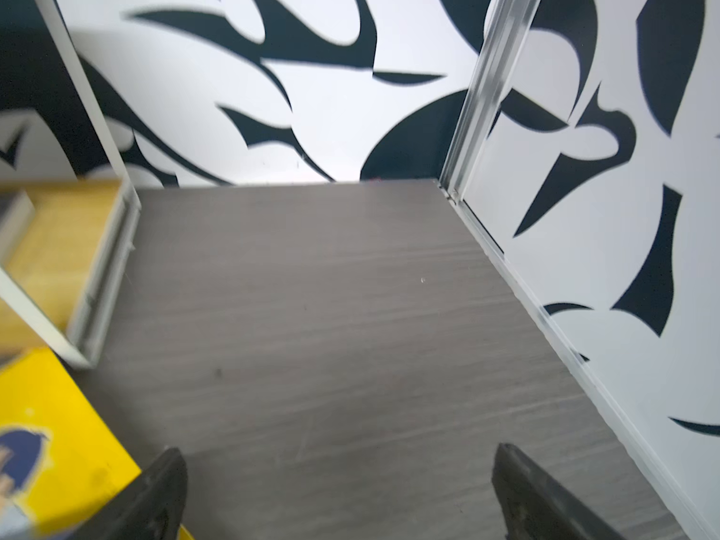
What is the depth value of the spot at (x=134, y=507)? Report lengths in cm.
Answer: 6.4 centimetres
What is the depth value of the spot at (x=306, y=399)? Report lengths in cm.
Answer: 24.0 centimetres
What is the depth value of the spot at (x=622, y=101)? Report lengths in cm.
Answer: 30.4 centimetres
